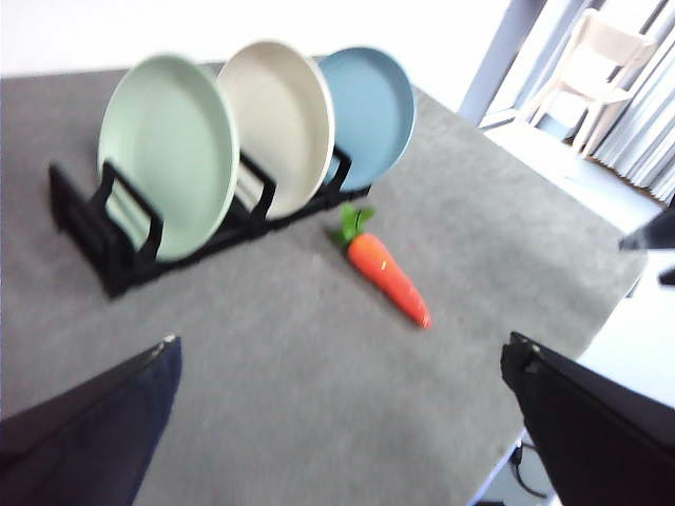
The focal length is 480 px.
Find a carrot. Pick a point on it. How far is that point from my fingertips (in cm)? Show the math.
Where the fingertips would meet: pixel (345, 350), depth ≈ 13.3 cm
Carrot: pixel (369, 255), depth ≈ 57.6 cm
Forward = object depth - fingertip depth = 57.6 - 13.3 = 44.3 cm
Right of the fingertips ≈ 2.9 cm
Down from the fingertips ≈ -2.5 cm
Straight-line distance = sqrt(forward^2 + right^2 + down^2) = sqrt(44.3^2 + 2.9^2 + (-2.5)^2) = 44.5 cm
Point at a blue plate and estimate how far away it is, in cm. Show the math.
Pixel: (371, 89)
Opposite edges: (361, 47), (383, 172)
Size in pixels = sqrt((383 - 361)^2 + (172 - 47)^2) = 127 px
True size ≈ 18.1 cm
Depth = focal length * true size / size in pixels = 480 * 18.1 / 127 = 68.4 cm
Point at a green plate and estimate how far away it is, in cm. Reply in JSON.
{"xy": [167, 129], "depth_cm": 51.0}
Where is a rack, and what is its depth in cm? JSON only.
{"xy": [122, 268], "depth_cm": 47.0}
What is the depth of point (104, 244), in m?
0.43
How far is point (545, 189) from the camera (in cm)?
94.0
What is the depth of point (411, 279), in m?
0.63
